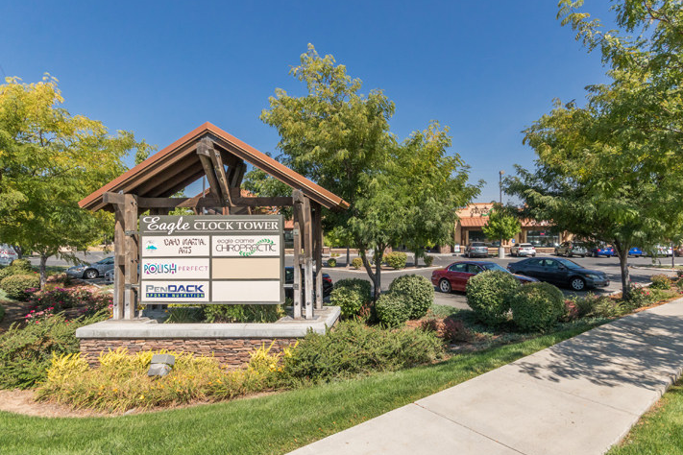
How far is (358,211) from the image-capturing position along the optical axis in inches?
384

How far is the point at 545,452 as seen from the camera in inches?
125

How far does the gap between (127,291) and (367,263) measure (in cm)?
609

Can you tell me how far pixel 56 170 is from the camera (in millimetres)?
9501

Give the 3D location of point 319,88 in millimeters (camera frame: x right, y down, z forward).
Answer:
(-587, -3722, 10147)

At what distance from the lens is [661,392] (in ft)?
14.3

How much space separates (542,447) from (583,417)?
2.92 feet

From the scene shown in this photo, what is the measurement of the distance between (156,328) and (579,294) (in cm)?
1527

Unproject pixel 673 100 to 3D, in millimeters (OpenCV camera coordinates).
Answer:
(5046, -1934, 5635)

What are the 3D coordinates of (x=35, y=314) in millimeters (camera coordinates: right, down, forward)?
(-7831, 2221, 9800)

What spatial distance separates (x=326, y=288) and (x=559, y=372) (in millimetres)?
11303

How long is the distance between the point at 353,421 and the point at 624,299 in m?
11.2

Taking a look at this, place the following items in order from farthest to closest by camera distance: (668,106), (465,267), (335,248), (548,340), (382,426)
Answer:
(335,248) → (465,267) → (548,340) → (668,106) → (382,426)

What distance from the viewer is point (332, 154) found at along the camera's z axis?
31.3 feet

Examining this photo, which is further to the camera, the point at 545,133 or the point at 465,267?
the point at 465,267

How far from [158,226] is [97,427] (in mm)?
3744

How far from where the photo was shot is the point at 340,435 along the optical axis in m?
3.59

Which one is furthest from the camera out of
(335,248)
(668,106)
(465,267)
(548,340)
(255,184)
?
(335,248)

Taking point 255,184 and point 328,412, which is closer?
point 328,412

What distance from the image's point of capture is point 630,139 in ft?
17.7

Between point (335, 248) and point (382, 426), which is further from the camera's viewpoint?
point (335, 248)

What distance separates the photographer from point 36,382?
658cm

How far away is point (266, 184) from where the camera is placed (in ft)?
31.3
